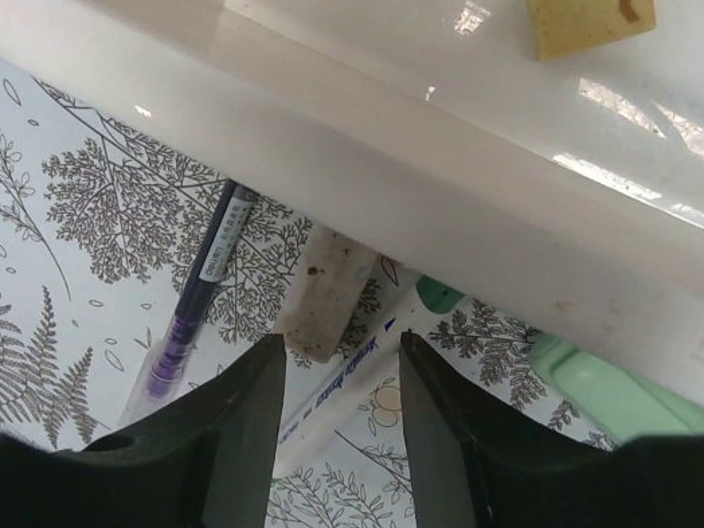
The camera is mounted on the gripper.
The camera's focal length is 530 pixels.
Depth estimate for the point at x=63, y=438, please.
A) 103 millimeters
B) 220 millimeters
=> B
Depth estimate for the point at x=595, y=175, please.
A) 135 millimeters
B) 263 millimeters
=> A
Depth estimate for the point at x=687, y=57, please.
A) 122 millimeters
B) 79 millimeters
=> A
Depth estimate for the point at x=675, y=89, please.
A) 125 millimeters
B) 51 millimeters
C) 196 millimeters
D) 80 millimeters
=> A
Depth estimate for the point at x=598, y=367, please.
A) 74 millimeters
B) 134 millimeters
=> B
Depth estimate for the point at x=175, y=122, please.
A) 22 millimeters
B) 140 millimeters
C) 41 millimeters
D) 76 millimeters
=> D
